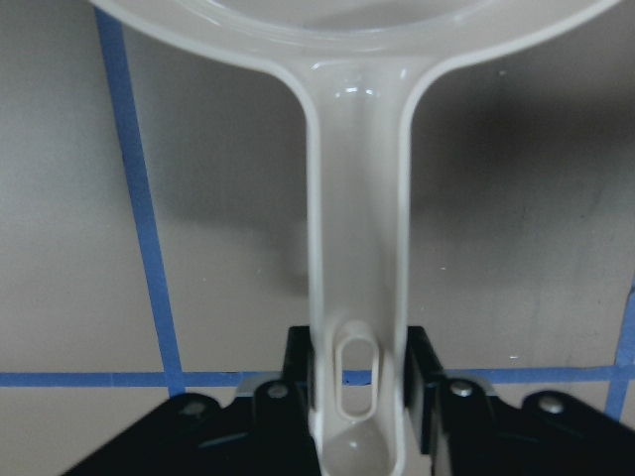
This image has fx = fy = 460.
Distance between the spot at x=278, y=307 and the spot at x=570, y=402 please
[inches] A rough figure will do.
6 in
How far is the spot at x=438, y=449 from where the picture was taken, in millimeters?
106 mm
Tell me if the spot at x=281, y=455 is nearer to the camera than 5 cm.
no
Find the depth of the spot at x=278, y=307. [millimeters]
230 mm
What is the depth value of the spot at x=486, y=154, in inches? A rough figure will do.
8 in
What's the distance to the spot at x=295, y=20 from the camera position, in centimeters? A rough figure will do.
17 cm
